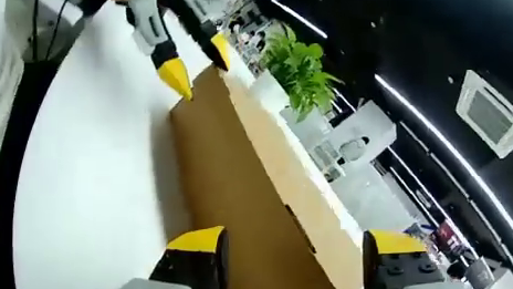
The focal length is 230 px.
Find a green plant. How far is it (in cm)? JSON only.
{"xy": [293, 61], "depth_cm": 78.8}
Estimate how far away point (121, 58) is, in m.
0.248
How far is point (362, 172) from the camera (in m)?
1.239
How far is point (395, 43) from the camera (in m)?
3.014
